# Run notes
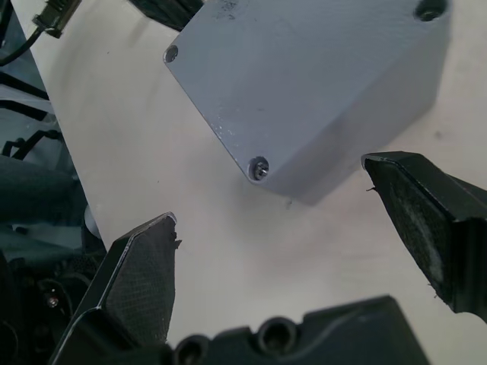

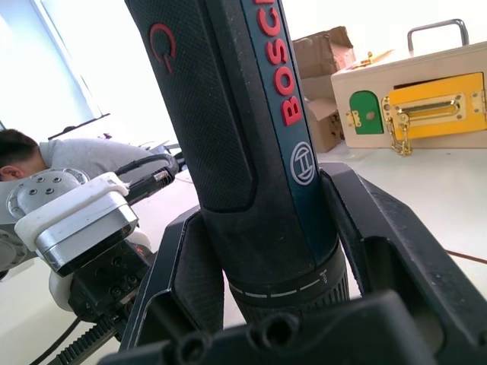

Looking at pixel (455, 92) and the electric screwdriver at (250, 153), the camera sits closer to the electric screwdriver at (250, 153).
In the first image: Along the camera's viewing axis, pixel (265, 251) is 5.2 inches out.
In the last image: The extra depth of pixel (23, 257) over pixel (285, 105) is 7.1 inches.
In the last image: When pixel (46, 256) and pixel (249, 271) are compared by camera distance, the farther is pixel (46, 256).
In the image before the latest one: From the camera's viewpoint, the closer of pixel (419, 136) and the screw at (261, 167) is the screw at (261, 167).
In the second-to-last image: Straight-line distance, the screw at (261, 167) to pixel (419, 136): 2.9 inches.
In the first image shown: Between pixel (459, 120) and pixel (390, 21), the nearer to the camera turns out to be pixel (390, 21).
